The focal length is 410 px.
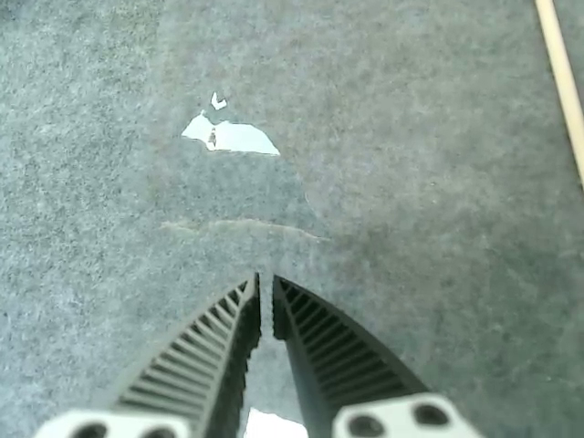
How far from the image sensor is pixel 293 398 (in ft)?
0.527

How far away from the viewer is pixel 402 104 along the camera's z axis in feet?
0.594

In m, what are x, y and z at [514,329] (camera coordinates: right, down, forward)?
(0.080, 0.039, 0.148)

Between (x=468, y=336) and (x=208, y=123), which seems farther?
(x=208, y=123)

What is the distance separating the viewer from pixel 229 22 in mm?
220

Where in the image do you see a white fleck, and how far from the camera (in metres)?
[232, 136], 0.201 metres

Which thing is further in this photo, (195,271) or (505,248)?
(195,271)

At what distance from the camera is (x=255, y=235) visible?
0.184 metres

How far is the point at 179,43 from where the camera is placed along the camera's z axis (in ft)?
0.740

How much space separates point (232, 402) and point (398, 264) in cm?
9.2

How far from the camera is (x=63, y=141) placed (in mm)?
230

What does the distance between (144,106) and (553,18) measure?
19.6 cm

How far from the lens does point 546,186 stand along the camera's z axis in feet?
0.516

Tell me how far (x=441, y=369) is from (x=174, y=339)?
0.101 metres

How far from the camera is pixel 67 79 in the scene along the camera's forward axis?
9.50 inches

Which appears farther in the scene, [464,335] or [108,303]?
[108,303]

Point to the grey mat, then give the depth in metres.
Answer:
(411, 182), 0.171 metres

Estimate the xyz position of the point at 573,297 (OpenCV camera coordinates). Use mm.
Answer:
(100, 27, 146)

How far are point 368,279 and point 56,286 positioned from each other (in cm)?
15.4
